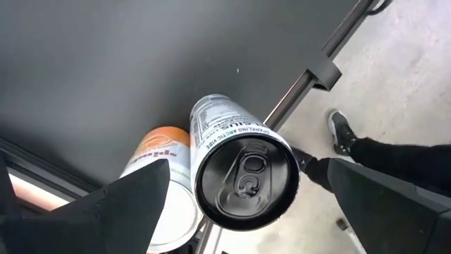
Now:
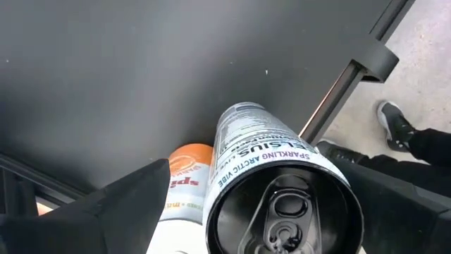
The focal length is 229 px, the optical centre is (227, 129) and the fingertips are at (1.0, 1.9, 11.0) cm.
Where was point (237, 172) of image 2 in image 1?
[221, 139]
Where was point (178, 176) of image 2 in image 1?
[158, 148]
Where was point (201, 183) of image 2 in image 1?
[179, 155]
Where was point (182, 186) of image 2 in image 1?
[163, 156]
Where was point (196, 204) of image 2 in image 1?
[176, 169]
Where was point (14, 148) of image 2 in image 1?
out of view
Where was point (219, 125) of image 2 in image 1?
[195, 111]
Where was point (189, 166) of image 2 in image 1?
[167, 143]
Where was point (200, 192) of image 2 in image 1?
[178, 161]
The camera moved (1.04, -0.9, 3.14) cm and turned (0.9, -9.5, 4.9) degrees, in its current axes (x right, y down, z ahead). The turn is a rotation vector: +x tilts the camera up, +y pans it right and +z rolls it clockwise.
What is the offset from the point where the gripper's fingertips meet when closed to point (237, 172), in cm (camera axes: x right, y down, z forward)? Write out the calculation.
Same point in image 1: (221, 139)
Lens distortion: small
Corrected for the turn = (221, 139) rotated by (-0.9, 9.5, -4.9) degrees = (260, 142)
Shift in y = 142 - 172 = -30 px
Pixels from centre = 142 - 129 = 13 px
Depth = (focal length * move down - pixels from centre * move ahead) / shift = (229 * (-0.9) - 13 * 3.14) / (-30) = (-206.1 - 40.82) / (-30) = -246.92 / (-30) = 8.2 cm
Right of the camera = (x - centre x) * depth / focal length = (237 - 227) * 8.2 / 229 = 0.4 cm
Down from the camera = (y - centre y) * depth / focal length = (172 - 129) * 8.2 / 229 = 1.5 cm
Offset = (right, down, depth) - fingertips = (0.4, 1.5, 8.2) - (1.0, 1.9, 11.0) = (-0.6, -0.4, -2.8) cm
If I closed now, would that point be between the fingertips? maybe
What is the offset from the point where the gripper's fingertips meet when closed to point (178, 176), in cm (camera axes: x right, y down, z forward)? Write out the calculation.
Same point in image 1: (158, 148)
Lens distortion: small
Corrected for the turn = (158, 148) rotated by (-0.9, 9.5, -4.9) degrees = (200, 155)
Shift in x = 200 - 178 = 22 px
Pixels from centre = 200 - 227 = -27 px
Depth = (focal length * move right - pixels from centre * move ahead) / shift = (229 * 1.04 - (-27) * 3.14) / 22 = (238.16 - (-84.78)) / 22 = 322.94 / 22 = 14.7 cm
Right of the camera = (x - centre x) * depth / focal length = (178 - 227) * 14.7 / 229 = -3.1 cm
Down from the camera = (y - centre y) * depth / focal length = (176 - 129) * 14.7 / 229 = 3.0 cm
Offset = (right, down, depth) - fingertips = (-3.1, 3.0, 14.7) - (1.0, 1.9, 11.0) = (-4.1, 1.1, 3.7) cm
If I closed now, would that point be between the fingertips? no
